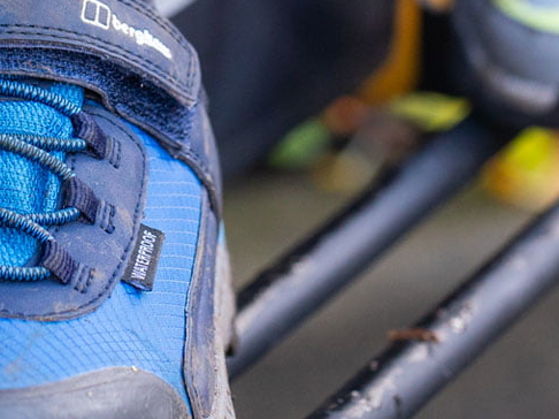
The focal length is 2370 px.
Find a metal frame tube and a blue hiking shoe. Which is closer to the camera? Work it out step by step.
Metal frame tube: pixel (358, 236), depth ≈ 60.2 cm
Blue hiking shoe: pixel (15, 272), depth ≈ 42.5 cm
Compare the depths: 42.5 < 60.2
Answer: blue hiking shoe
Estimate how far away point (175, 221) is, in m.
0.46
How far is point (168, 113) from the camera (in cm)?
46.9
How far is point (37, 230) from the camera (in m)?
0.43
